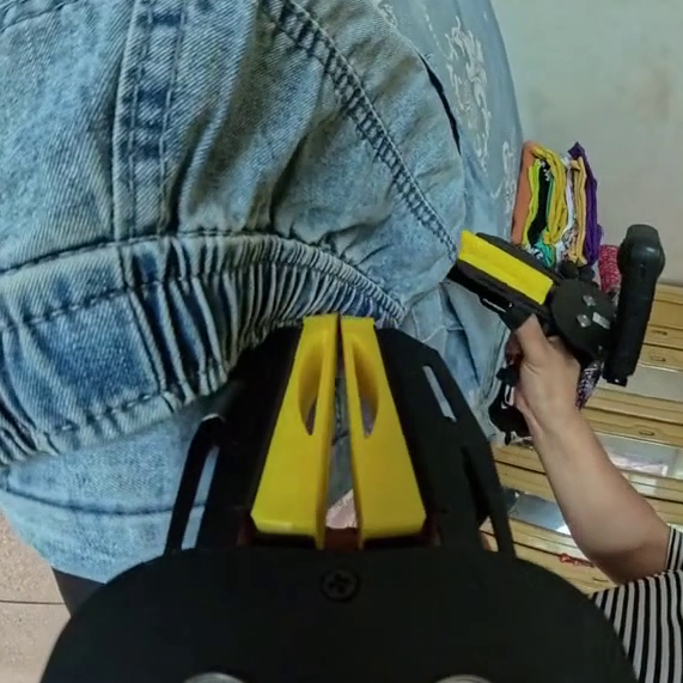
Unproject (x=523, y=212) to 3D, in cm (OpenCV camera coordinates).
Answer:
(54.2, -37.9, 86.9)

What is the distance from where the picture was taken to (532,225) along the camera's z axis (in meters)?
0.84

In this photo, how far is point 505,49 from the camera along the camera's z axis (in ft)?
2.23

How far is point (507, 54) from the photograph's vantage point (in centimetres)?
69.0

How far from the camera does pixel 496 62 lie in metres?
0.62

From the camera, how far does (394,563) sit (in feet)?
0.17

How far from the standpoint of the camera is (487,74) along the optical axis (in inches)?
22.17

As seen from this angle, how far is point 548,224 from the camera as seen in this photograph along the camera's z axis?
0.80 metres

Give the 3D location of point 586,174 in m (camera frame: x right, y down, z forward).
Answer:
(0.730, -0.488, 0.763)

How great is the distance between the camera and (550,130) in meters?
0.89

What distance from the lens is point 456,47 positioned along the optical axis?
0.41m

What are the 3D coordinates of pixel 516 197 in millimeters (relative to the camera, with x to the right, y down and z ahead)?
(538, -435, 893)
